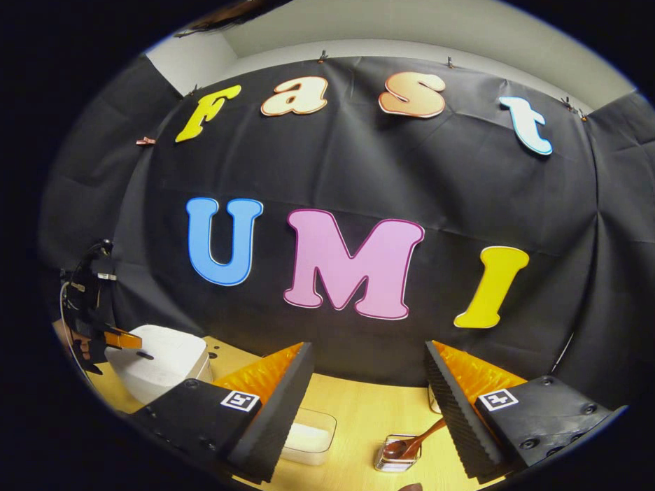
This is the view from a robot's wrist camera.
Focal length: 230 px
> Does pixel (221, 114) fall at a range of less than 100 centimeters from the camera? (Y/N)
Y
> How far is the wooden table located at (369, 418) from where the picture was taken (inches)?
Roughly 16.9 inches.
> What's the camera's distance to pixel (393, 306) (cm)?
I'd estimate 56.2 centimeters.
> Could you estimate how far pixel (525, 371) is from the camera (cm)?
About 39.6 centimeters from the camera.
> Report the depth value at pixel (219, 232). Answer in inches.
Around 25.7 inches.
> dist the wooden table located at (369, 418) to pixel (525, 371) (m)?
Around 0.544 meters.
